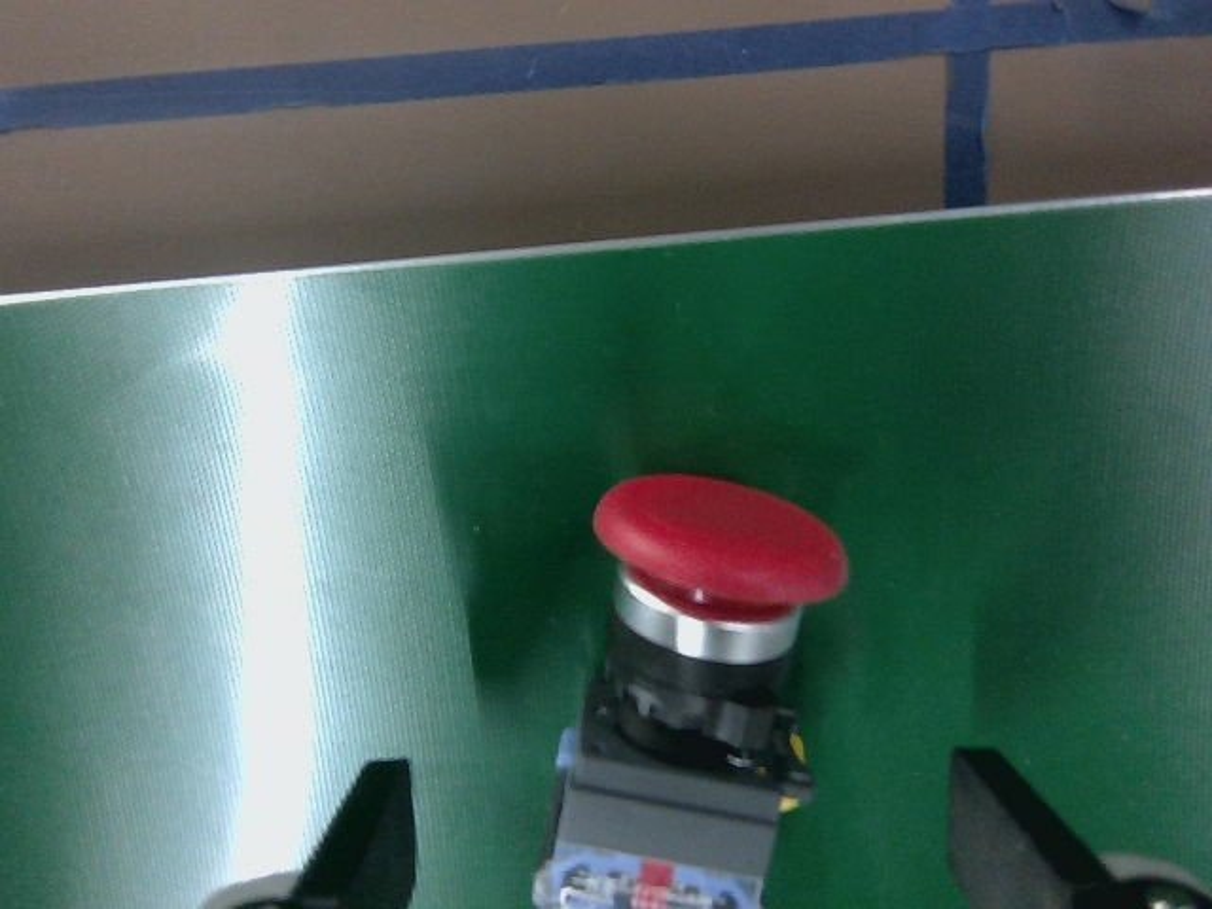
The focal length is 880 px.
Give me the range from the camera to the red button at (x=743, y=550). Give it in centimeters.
It's 13.6 cm away.
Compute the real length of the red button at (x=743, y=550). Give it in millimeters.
42 mm end to end.
